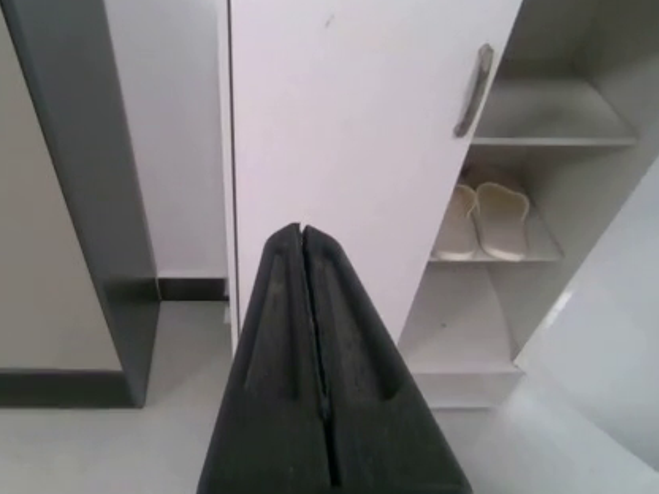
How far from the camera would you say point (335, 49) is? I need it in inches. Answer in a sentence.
From the viewpoint of this photo, point (335, 49) is 18.2 inches away.
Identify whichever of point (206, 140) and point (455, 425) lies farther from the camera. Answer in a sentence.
Between point (206, 140) and point (455, 425), the object deeper in the scene is point (455, 425).
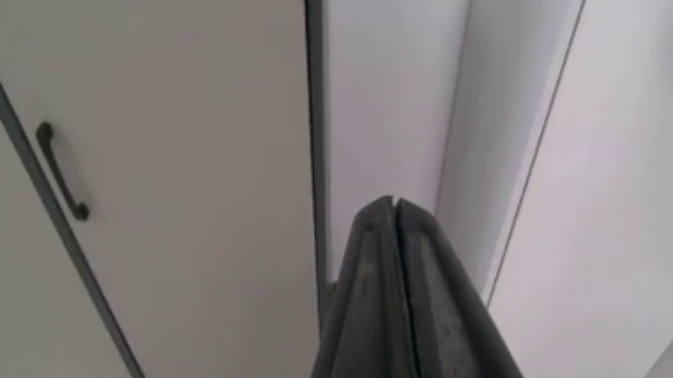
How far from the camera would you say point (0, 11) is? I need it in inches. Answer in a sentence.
From the viewpoint of this photo, point (0, 11) is 16.0 inches away.
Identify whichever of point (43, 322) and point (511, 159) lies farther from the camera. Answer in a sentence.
Between point (43, 322) and point (511, 159), the object deeper in the scene is point (43, 322).
